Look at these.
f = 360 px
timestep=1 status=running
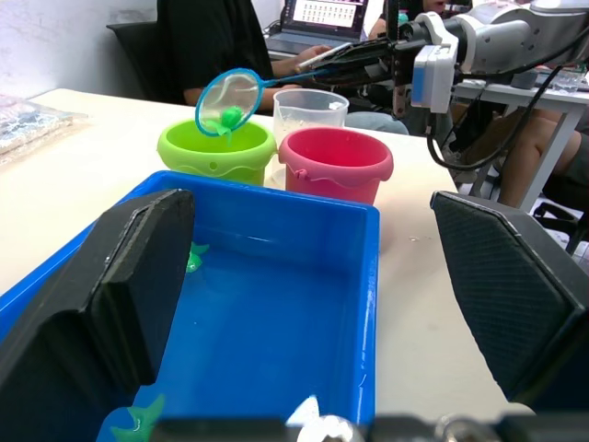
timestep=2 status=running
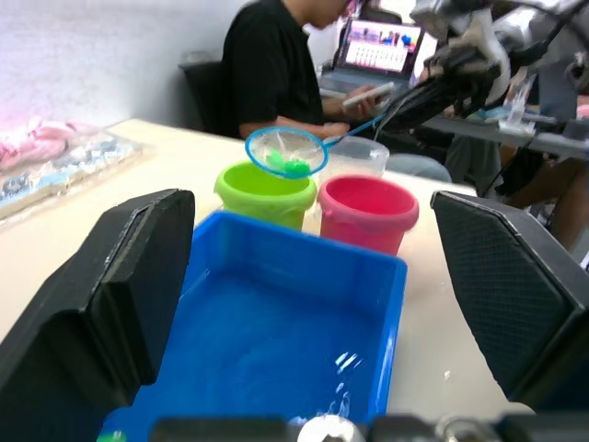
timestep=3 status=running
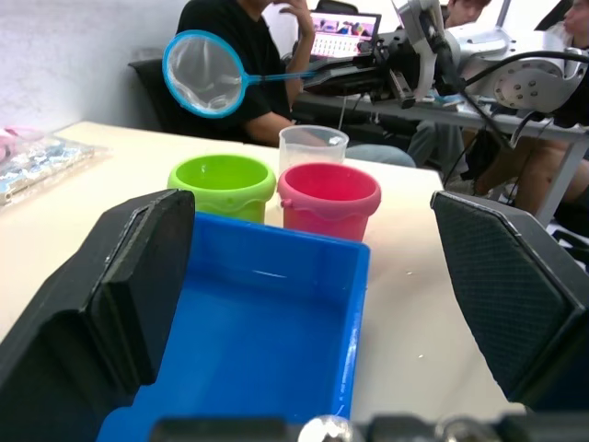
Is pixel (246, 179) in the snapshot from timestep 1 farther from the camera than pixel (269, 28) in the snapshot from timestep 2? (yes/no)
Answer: No
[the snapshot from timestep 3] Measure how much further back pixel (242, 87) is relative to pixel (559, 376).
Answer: 30 cm
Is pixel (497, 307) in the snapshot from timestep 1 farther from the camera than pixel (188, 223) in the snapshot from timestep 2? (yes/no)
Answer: No
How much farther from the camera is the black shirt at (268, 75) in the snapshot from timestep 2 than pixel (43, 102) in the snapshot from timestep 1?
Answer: 29 cm
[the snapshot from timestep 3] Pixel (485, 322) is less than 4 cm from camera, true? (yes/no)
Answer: No
